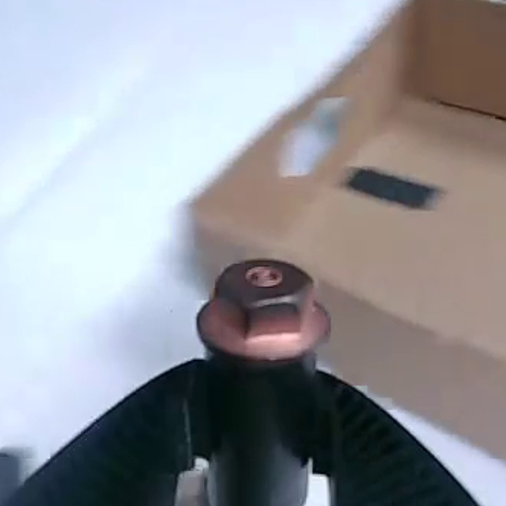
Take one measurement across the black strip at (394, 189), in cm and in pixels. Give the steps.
Physical span ≈ 4.6 cm
Opposite edges: (351, 176), (433, 201)
Span in the image = √((433 − 351)² + (201 − 176)²) = 86 px
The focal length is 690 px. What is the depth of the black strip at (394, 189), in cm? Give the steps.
Distance from the camera = focal length × physical span / span in the image = 690 × 4.6 / 86 = 36.9 cm
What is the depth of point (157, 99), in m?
0.427
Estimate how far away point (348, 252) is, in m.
0.327
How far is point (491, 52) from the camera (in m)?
0.353
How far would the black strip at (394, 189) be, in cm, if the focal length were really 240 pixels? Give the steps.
Distance from the camera = focal length × physical span / span in the image = 240 × 4.6 / 86 = 12.8 cm
